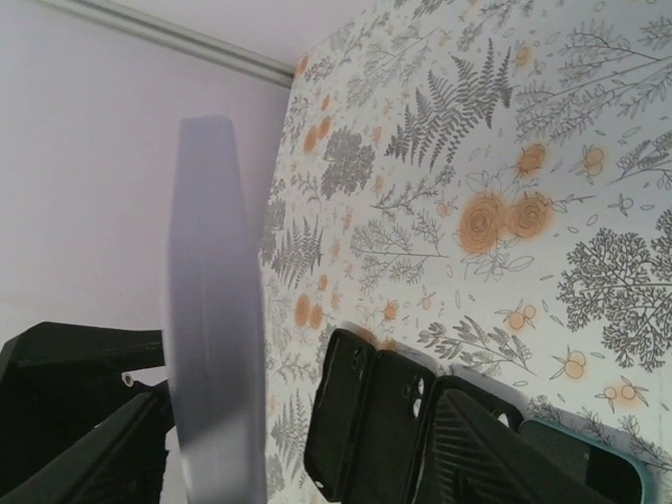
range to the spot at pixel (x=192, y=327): 66 mm
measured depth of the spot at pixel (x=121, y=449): 71 mm
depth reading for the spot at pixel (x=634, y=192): 267 mm
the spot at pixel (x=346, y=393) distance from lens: 464 mm
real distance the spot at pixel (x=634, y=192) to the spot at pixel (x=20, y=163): 733 mm
